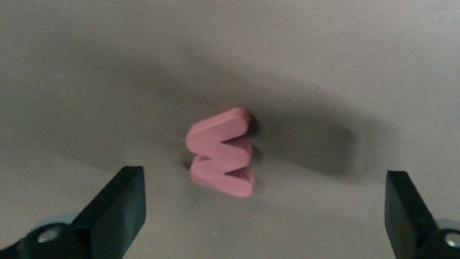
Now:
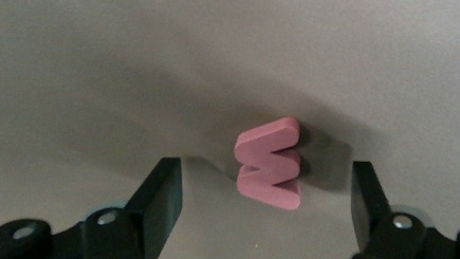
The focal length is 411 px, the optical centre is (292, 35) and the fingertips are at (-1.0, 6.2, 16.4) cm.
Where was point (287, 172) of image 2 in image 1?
[237, 161]
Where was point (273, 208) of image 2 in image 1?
[224, 196]
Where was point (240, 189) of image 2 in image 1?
[193, 179]
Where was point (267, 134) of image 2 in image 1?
[216, 125]
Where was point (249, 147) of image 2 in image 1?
[200, 137]
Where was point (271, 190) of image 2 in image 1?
[223, 178]
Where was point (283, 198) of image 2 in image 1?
[235, 186]
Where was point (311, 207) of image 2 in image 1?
[264, 194]
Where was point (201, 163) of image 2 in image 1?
[155, 153]
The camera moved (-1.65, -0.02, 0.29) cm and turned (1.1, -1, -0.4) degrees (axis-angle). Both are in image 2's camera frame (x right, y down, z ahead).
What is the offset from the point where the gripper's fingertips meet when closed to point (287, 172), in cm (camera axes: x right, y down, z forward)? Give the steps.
Same point in image 1: (237, 161)
Lens distortion: small
With the camera's turn undone = (237, 161) rotated by (-1.1, 1, 0.4) degrees = (243, 169)
Shift in x = 243 - 287 = -44 px
Pixels from centre = 243 - 292 = -49 px
Depth = (focal length * move right - pixels from centre * move ahead) / shift = (411 * (-1.65) - (-49) * 0.29) / (-44) = (-678.15 - (-14.21)) / (-44) = -663.94 / (-44) = 15.1 cm
Right of the camera = (x - centre x) * depth / focal length = (287 - 292) * 15.1 / 411 = -0.2 cm
Down from the camera = (y - centre y) * depth / focal length = (172 - 35) * 15.1 / 411 = 5.0 cm
Offset = (right, down, depth) - fingertips = (-0.2, 5.0, 15.1) - (-1.0, 6.2, 16.4) = (0.8, -1.2, -1.3) cm
If I closed now, would that point be between the fingertips? maybe
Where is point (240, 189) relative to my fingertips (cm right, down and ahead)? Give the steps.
Same point in image 1: (193, 179)
Lens distortion: small
With the camera's turn undone = (193, 179) rotated by (-1.1, 1, 0.4) degrees = (199, 187)
Shift in x = 199 - 240 = -41 px
Pixels from centre = 199 - 292 = -93 px
Depth = (focal length * move right - pixels from centre * move ahead) / shift = (411 * (-1.65) - (-93) * 0.29) / (-41) = (-678.15 - (-26.97)) / (-41) = -651.18 / (-41) = 15.9 cm
Right of the camera = (x - centre x) * depth / focal length = (240 - 292) * 15.9 / 411 = -2.0 cm
Down from the camera = (y - centre y) * depth / focal length = (189 - 35) * 15.9 / 411 = 6.0 cm
Offset = (right, down, depth) - fingertips = (-2.0, 6.0, 15.9) - (-1.0, 6.2, 16.4) = (-1.0, -0.2, -0.5) cm
If I closed now, would that point be between the fingertips? yes
